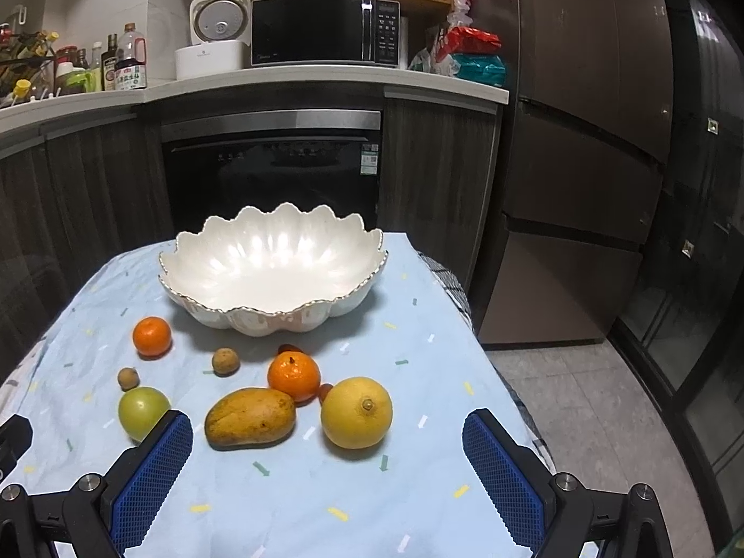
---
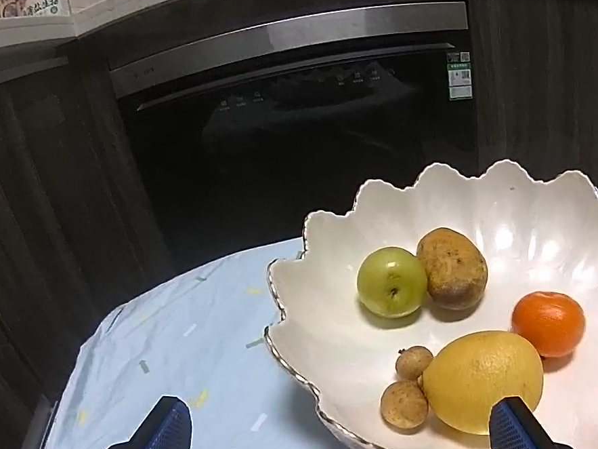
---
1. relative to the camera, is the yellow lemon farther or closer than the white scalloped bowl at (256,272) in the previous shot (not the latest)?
closer
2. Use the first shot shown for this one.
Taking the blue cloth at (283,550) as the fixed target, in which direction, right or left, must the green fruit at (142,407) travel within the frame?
right
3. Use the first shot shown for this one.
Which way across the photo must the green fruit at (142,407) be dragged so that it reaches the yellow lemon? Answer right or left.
right
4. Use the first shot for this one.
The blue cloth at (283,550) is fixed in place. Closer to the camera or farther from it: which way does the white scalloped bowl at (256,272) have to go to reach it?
closer
